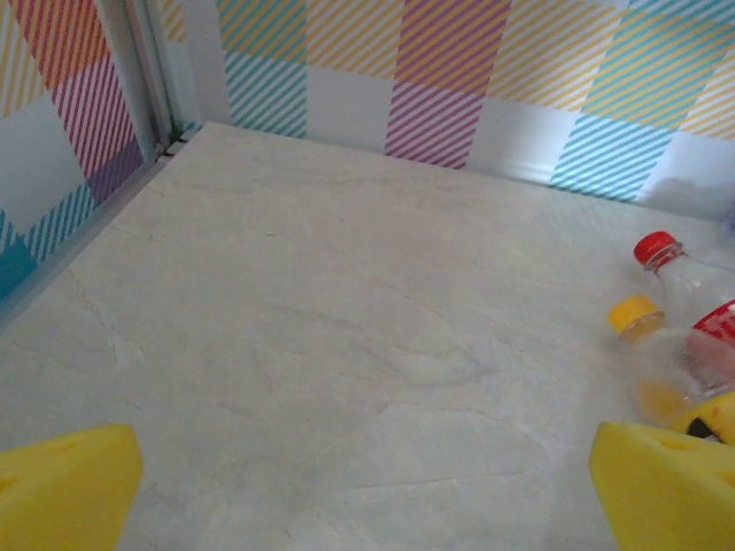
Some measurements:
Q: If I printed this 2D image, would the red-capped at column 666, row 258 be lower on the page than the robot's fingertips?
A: no
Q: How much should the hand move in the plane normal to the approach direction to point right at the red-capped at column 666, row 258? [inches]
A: right: 9.3 in and down: 2.6 in
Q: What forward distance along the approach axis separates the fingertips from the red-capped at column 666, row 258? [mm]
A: 247 mm
